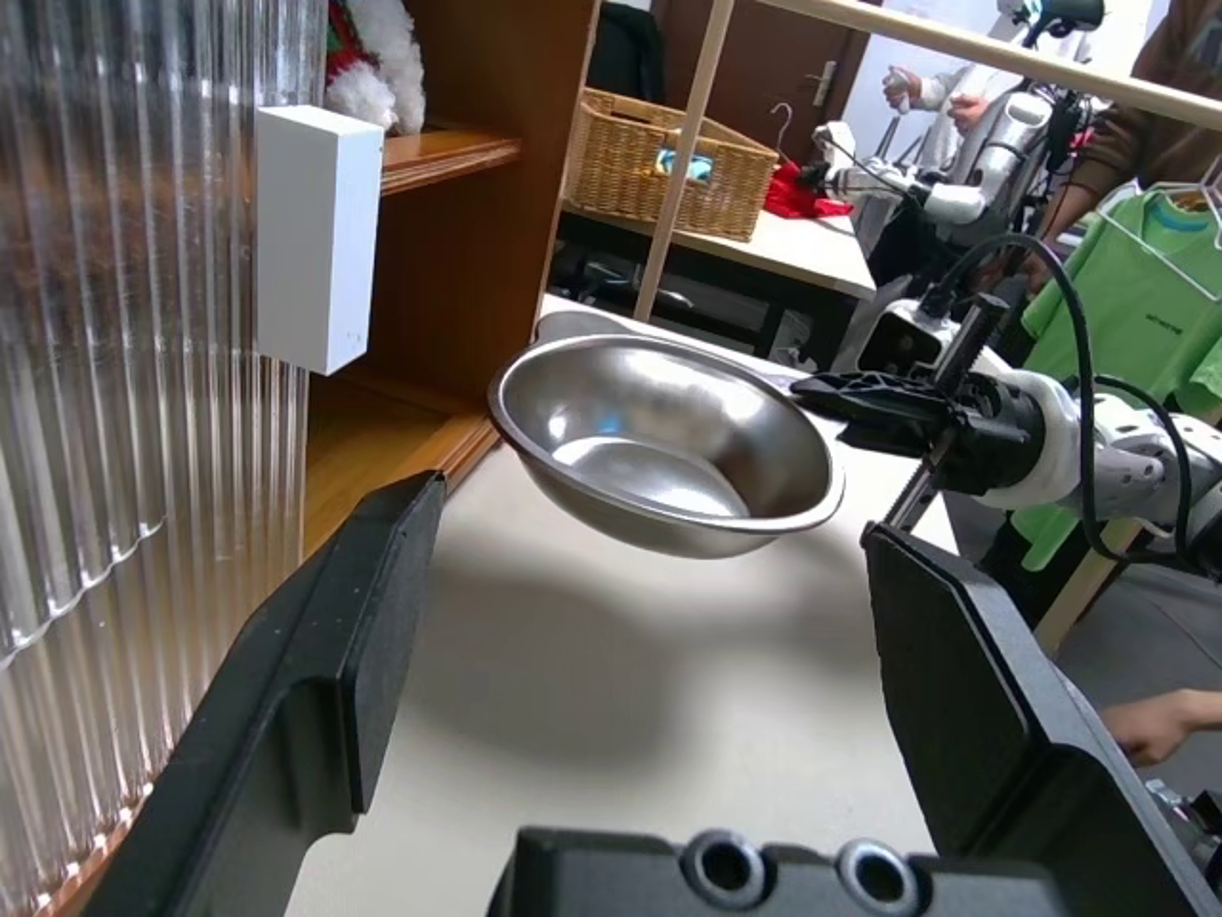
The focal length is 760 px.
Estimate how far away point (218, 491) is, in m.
0.182
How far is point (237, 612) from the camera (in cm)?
21.0
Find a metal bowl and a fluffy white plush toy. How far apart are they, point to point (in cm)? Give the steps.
Metal bowl: at (652, 438), depth ≈ 36.5 cm
Fluffy white plush toy: at (375, 71), depth ≈ 26.7 cm
Difference in the image plane ≈ 16.5 cm
Depth difference = 36.5 - 26.7 = 9.8 cm
Distance = √(difference in the image plane² + depth difference²) = √(16.5² + 9.8²) = 19.2 cm
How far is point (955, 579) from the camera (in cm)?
8.8
